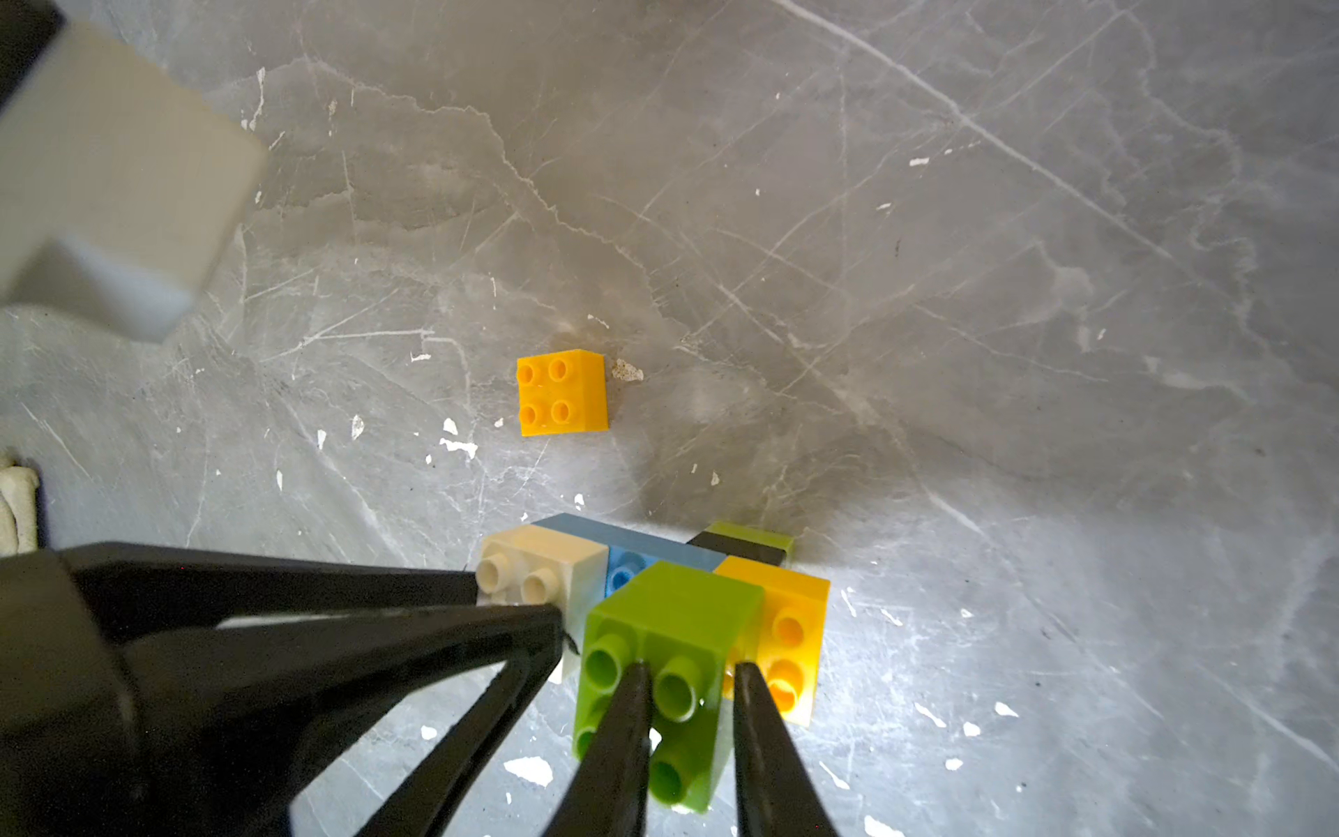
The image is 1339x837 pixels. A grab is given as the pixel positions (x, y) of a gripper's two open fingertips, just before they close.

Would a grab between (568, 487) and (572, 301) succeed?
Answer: Yes

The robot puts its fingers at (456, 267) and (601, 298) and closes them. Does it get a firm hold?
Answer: No

